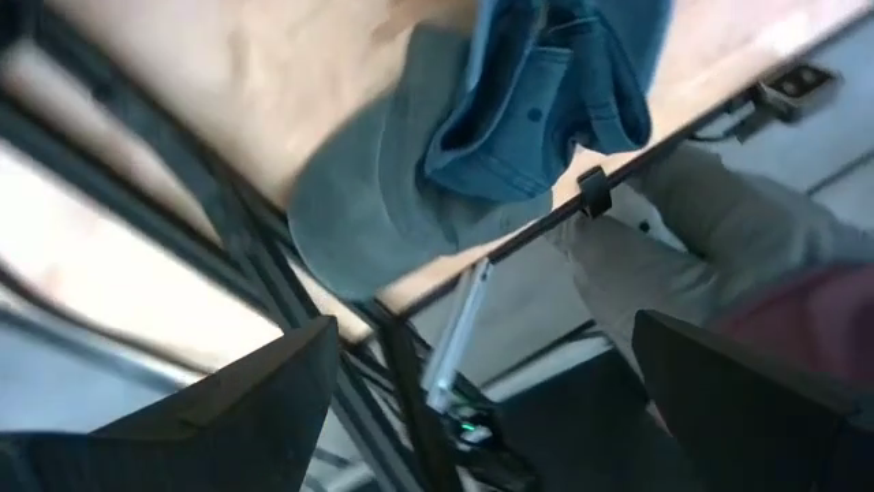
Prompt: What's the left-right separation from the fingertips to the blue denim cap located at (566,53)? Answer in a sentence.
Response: Lining my fingers up with the blue denim cap located at (566,53) takes a sideways move of 2.8 in to the right.

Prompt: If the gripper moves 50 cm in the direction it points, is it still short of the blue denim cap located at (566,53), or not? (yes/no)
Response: no

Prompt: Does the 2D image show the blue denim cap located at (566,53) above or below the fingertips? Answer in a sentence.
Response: In the 2D image, the blue denim cap located at (566,53) is above the fingertips.

